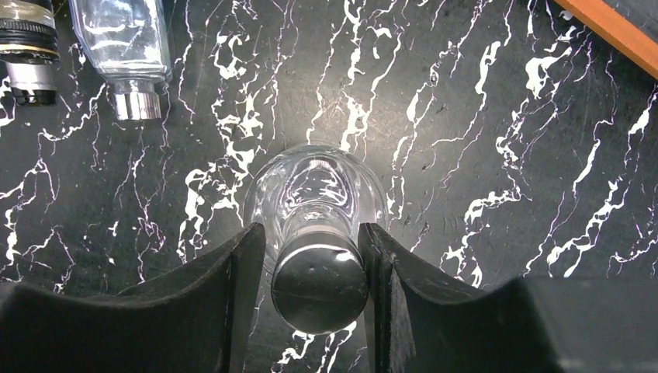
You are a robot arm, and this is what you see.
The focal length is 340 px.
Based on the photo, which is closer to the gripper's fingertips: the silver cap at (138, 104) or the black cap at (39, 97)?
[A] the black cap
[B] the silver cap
[B] the silver cap
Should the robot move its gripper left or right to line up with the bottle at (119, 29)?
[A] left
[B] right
[A] left
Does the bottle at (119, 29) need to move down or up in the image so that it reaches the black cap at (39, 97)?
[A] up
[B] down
[B] down
